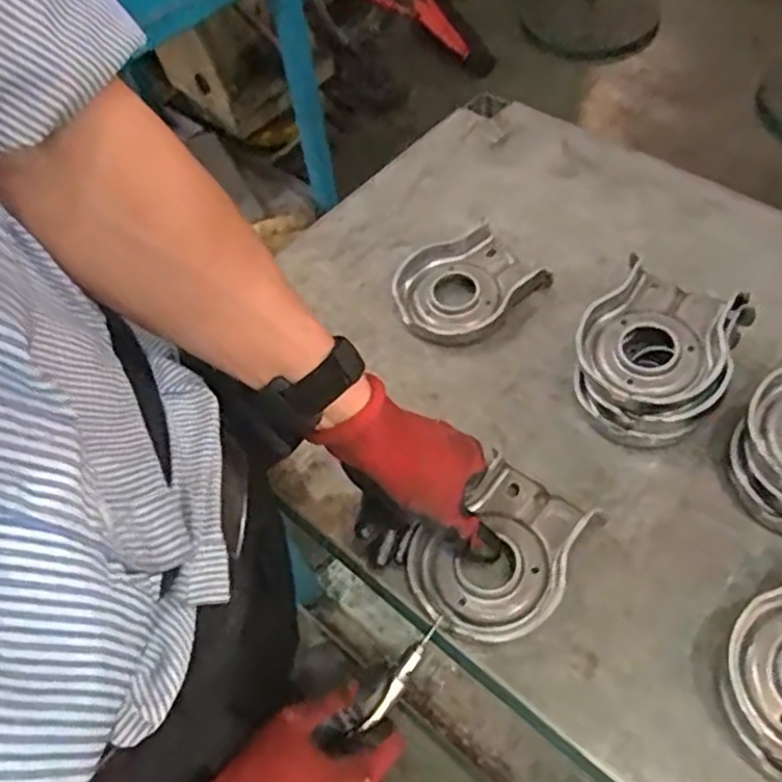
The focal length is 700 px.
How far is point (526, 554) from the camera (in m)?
0.459
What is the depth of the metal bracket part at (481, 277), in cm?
62.1
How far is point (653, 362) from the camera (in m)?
0.514
